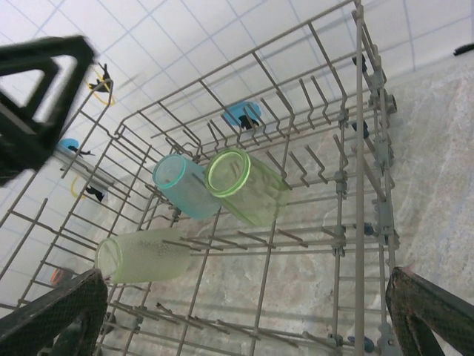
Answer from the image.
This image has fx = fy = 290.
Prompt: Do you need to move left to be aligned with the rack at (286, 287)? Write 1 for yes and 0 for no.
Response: 0

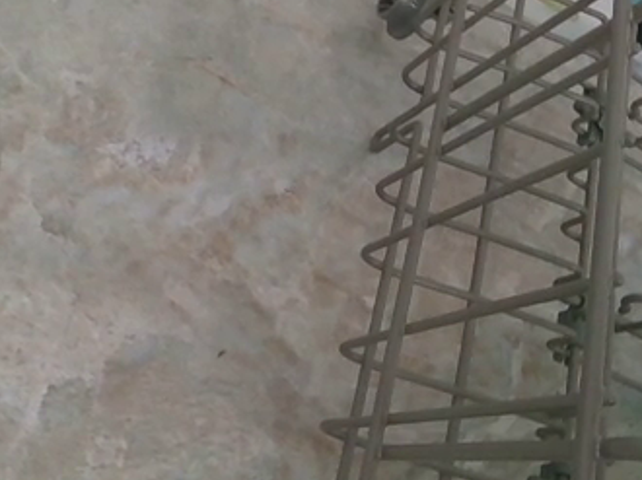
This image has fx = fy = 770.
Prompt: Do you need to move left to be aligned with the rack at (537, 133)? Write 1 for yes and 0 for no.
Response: 0

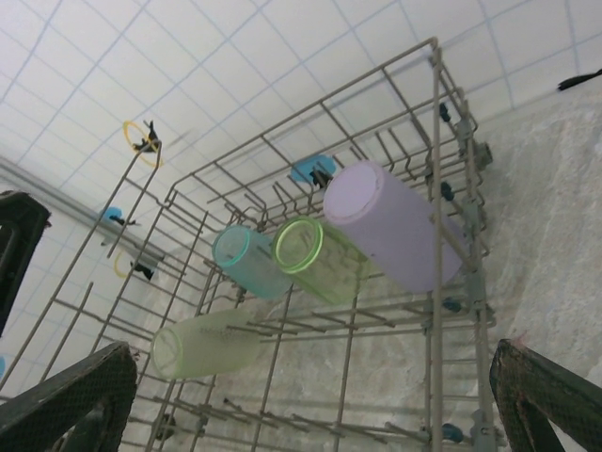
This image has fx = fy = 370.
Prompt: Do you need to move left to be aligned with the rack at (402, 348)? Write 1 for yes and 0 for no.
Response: 0

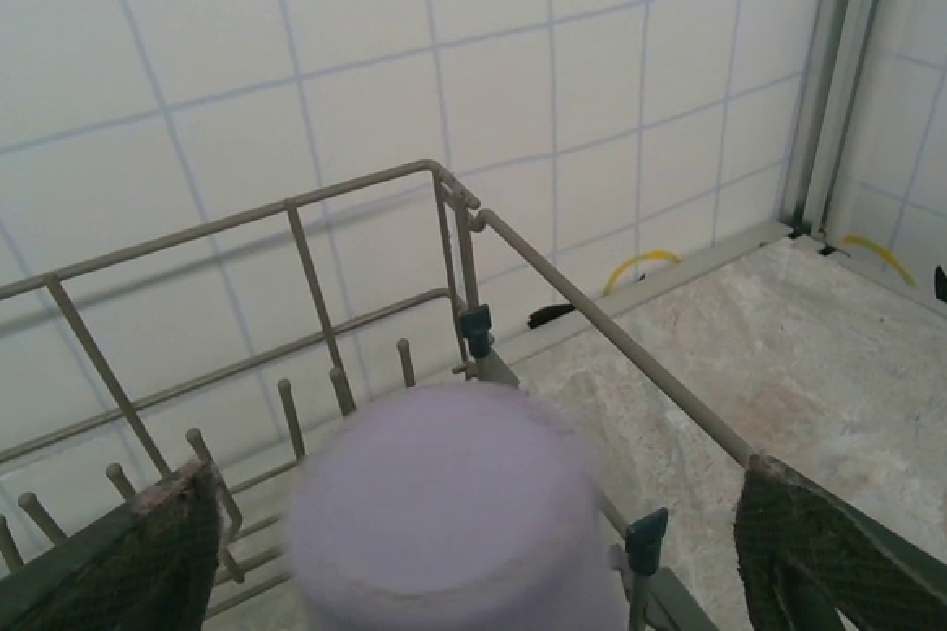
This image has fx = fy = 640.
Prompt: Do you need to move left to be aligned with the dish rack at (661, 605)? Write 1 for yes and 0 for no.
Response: 0

